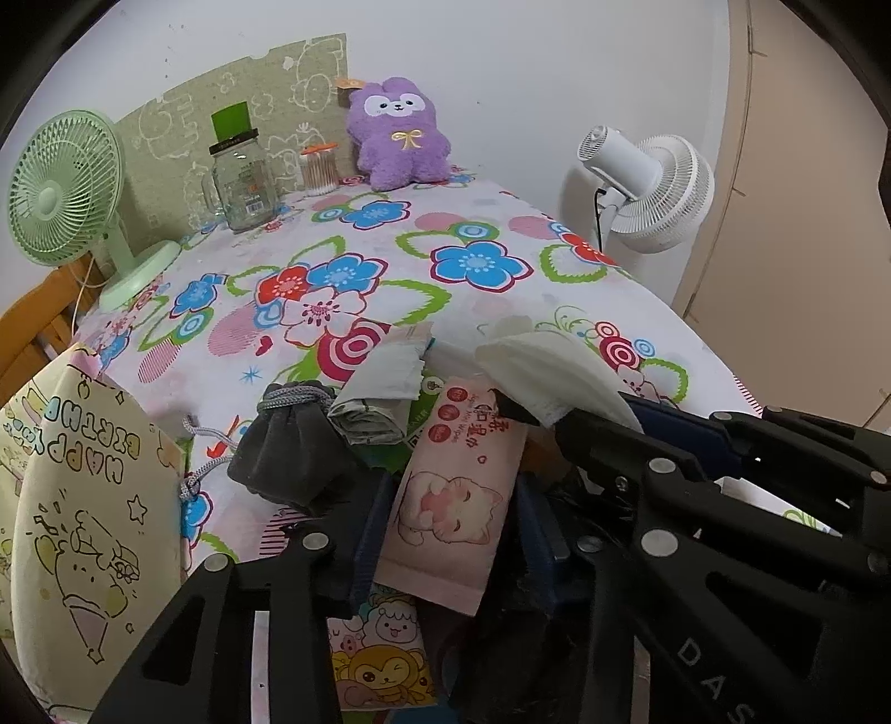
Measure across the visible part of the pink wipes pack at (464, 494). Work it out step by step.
True span ≈ 3.8 cm
Edge pixels: (403, 476), (508, 508)
Span in the image = √((508 - 403)² + (508 - 476)²) = 110 px
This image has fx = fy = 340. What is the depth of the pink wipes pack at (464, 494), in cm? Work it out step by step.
Distance = focal length × true span / span in the image = 340 × 3.8 / 110 = 11.7 cm
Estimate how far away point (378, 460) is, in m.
0.135
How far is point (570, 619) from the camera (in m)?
0.062
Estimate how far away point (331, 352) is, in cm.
20.5
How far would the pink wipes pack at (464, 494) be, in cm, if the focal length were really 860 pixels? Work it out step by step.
Distance = focal length × true span / span in the image = 860 × 3.8 / 110 = 29.7 cm
